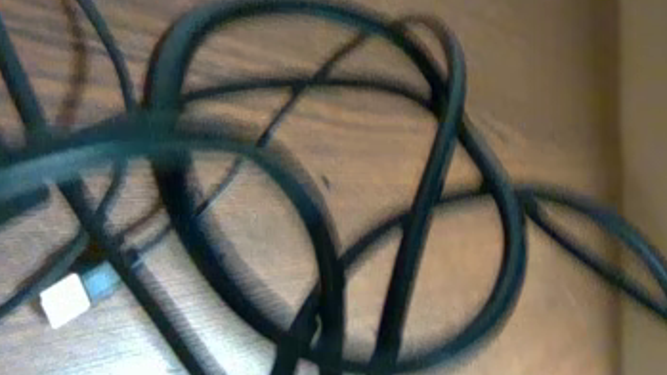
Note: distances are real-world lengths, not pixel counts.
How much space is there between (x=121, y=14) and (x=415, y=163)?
0.198 metres

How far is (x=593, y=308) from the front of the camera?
2.153 feet

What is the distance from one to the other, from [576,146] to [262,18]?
43.6 centimetres

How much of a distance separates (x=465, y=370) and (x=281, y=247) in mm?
204

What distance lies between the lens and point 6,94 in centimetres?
20.2

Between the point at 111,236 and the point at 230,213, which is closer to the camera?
the point at 111,236

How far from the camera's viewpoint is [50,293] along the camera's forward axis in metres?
0.209

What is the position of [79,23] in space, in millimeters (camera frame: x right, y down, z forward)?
(-84, -54, 221)

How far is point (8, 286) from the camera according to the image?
0.199 metres

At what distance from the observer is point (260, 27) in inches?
11.19

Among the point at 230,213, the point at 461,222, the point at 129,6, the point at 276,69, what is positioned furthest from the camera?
the point at 461,222

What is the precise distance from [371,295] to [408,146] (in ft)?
0.305

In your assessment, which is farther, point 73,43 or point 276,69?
point 276,69

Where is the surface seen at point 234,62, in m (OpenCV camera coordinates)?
(-0.041, -0.052, 0.271)

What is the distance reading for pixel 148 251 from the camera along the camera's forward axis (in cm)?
23.7

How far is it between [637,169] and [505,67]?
1.243 feet

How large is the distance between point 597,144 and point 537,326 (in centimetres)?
25.6

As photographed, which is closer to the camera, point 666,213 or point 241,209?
point 241,209

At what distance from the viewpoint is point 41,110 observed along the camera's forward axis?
209 mm

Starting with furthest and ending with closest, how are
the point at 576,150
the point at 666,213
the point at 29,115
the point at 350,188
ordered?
the point at 666,213 > the point at 576,150 > the point at 350,188 > the point at 29,115

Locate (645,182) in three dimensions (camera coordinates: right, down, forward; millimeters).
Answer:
(397, -7, 753)

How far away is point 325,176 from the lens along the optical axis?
0.313 m

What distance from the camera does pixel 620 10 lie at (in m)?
0.762
